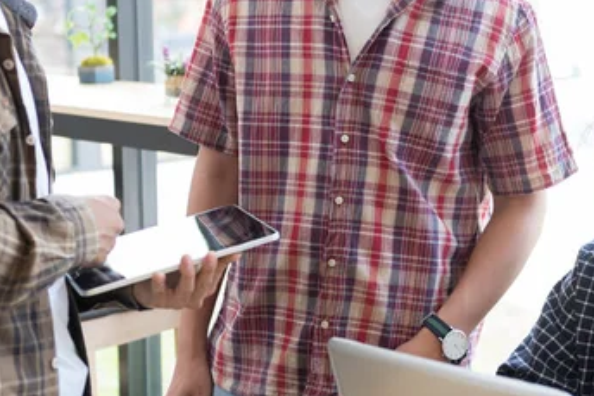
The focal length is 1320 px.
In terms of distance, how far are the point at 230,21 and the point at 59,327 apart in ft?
1.77

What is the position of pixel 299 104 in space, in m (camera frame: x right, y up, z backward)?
(0.00, 0.12, -1.75)

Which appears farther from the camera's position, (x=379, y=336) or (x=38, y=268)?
(x=379, y=336)

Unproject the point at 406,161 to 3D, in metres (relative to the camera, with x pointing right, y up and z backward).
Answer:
(0.14, 0.05, -1.73)

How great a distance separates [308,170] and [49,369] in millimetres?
505

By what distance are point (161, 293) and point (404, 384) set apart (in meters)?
0.33

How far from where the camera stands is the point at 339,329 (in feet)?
5.73

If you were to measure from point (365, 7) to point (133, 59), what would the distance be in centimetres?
184

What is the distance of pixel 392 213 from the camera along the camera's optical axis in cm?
173

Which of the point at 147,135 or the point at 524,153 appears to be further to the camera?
the point at 147,135

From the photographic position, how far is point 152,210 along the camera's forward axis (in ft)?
11.8

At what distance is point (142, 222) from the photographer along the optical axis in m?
3.58

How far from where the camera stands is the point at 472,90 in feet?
5.61

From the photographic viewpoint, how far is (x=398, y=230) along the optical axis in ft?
5.68

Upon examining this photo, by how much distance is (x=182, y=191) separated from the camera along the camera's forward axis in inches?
139

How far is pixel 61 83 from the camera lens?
11.4ft

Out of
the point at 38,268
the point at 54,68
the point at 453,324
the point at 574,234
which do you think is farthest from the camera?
the point at 54,68

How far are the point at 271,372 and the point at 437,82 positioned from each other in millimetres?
443

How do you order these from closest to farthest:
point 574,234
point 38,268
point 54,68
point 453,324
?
point 38,268, point 453,324, point 574,234, point 54,68

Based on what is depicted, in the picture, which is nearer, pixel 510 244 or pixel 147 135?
pixel 510 244

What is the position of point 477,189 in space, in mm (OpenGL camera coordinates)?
(244, 12, -1780)

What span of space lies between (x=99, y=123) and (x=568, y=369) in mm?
1534

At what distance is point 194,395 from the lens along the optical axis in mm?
1867
